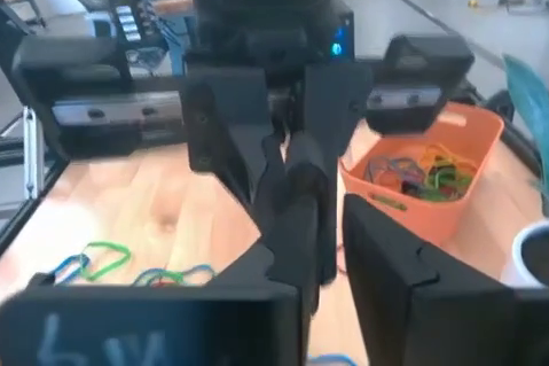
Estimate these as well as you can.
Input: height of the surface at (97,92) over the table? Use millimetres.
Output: 283 millimetres.
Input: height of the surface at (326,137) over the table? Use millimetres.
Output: 260 millimetres.
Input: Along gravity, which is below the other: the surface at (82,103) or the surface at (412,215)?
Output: The surface at (412,215).
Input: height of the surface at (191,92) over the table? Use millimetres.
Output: 282 millimetres.
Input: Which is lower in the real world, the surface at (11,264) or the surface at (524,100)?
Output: The surface at (11,264).
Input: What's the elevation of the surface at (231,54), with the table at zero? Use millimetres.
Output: 287 millimetres.
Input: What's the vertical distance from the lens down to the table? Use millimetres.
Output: 337 millimetres.
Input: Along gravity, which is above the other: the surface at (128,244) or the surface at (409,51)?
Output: The surface at (409,51).
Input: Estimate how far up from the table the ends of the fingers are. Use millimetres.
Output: 258 millimetres.
